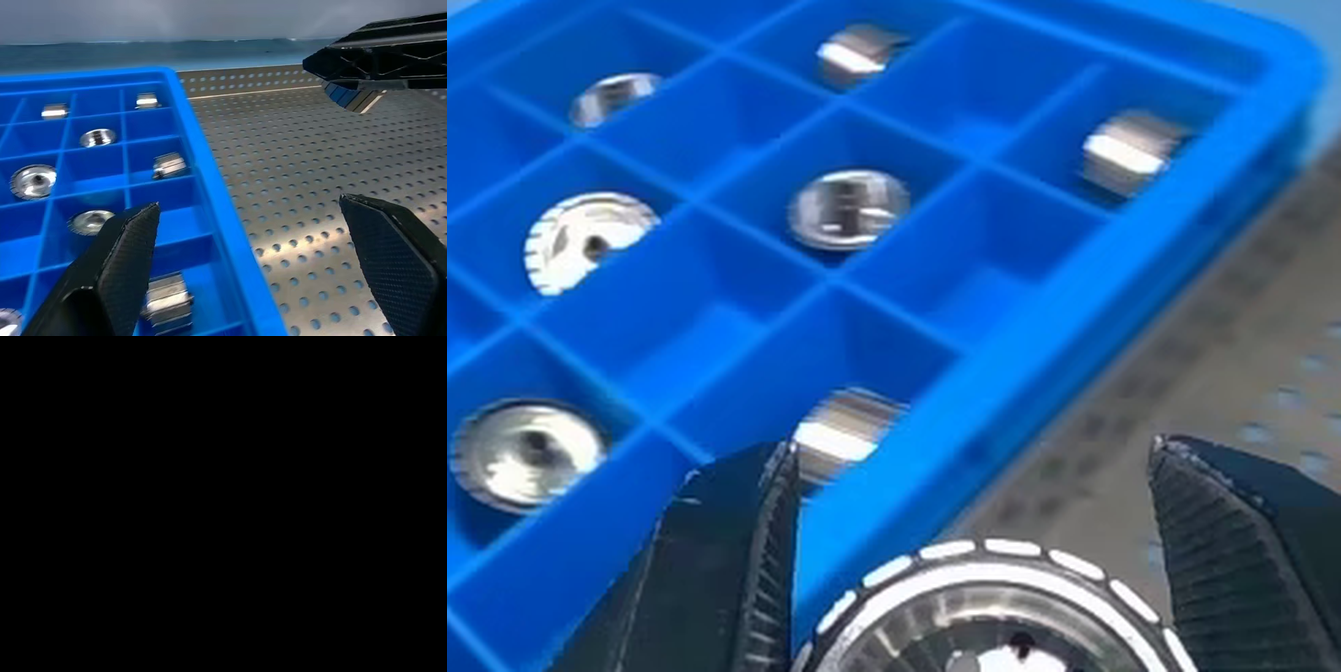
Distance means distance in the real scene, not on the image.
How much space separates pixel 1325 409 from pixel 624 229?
0.647 feet

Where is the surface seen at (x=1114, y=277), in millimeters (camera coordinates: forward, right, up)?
(236, 48, 13)

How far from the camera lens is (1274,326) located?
0.300 meters

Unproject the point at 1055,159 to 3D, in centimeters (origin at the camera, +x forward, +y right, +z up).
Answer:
(31.7, 4.7, 5.2)

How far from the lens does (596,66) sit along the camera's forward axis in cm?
37.2

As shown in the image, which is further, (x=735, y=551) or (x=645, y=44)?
(x=645, y=44)

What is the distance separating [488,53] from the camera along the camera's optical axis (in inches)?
13.49

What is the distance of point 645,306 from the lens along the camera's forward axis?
0.292 metres

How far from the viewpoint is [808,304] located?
0.848 feet

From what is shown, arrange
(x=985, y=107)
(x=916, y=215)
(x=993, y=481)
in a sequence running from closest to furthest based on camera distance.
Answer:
(x=993, y=481) < (x=916, y=215) < (x=985, y=107)

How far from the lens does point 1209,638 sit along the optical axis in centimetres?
9.3

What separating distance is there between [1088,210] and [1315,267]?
0.260ft

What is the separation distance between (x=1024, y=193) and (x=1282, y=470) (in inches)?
8.07

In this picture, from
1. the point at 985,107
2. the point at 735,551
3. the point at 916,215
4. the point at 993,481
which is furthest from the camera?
the point at 985,107

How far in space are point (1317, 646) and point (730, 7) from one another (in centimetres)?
37.5

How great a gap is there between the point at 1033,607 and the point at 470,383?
208 millimetres

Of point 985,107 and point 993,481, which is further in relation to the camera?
point 985,107

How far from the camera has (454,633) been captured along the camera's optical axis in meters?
0.211

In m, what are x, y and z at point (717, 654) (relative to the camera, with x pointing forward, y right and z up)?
(0.068, -0.011, -0.020)

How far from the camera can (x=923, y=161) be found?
30.9 cm

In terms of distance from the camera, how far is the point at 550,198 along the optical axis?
0.313 metres

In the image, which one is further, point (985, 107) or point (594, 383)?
point (985, 107)

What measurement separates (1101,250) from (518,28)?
216 millimetres
